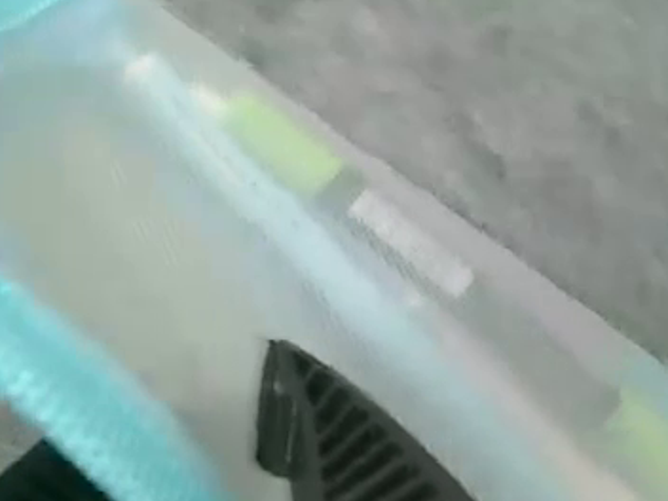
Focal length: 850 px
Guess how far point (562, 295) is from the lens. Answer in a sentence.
I'd estimate 23 centimetres.
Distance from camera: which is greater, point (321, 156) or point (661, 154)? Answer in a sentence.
Point (661, 154), it's more distant.
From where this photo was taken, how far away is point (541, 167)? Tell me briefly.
Somewhere near 23 centimetres.
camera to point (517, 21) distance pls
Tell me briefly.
Roughly 24 centimetres.
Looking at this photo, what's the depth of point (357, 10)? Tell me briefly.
Around 22 centimetres.
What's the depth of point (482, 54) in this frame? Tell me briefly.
Maybe 23 centimetres.
